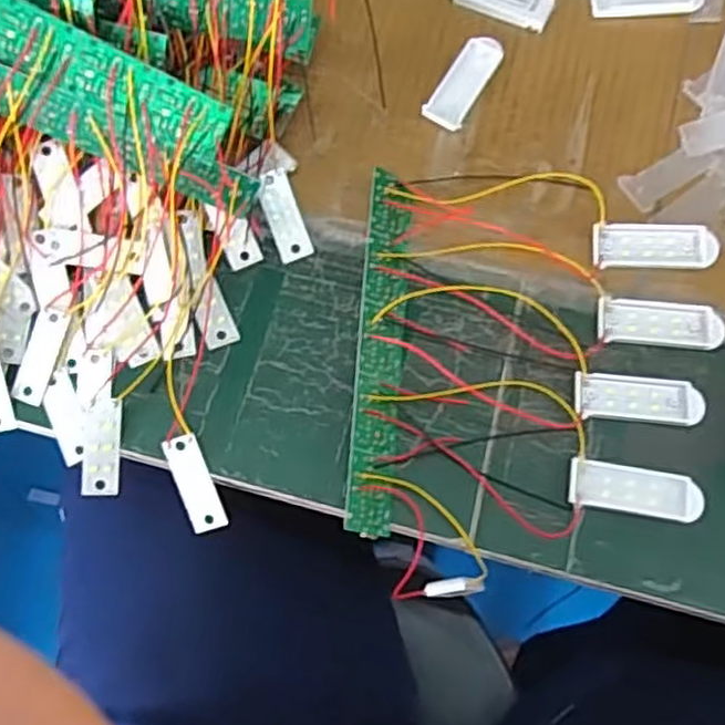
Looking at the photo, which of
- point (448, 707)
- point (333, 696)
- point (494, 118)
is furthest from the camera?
point (448, 707)

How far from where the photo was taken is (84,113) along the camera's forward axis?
1.029ft

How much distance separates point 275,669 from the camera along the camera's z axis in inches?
16.98

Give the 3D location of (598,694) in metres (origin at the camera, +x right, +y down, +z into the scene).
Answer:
(0.153, 0.218, 0.494)

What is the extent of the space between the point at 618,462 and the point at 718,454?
0.153 ft

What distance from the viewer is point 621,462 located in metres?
0.347

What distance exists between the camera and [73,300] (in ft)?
1.134

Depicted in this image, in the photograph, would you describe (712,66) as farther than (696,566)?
Yes

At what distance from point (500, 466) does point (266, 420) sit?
11.0cm

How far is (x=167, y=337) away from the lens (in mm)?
348

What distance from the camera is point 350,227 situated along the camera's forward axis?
37.6 centimetres

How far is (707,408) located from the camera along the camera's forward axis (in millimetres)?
356

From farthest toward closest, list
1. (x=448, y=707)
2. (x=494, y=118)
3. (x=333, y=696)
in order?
(x=448, y=707) → (x=333, y=696) → (x=494, y=118)

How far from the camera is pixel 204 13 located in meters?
0.323

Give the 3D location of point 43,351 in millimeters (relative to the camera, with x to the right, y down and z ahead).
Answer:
(-153, -5, 341)

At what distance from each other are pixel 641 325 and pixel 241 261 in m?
0.194

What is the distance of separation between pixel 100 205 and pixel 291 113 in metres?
0.108

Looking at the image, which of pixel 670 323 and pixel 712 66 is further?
pixel 712 66

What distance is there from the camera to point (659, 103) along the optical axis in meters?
0.401

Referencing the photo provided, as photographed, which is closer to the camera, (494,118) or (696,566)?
(696,566)

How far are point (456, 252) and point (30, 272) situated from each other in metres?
0.208

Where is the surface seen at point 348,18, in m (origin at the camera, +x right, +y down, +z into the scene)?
(-0.009, -0.187, 0.405)

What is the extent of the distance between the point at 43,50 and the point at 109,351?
133 millimetres
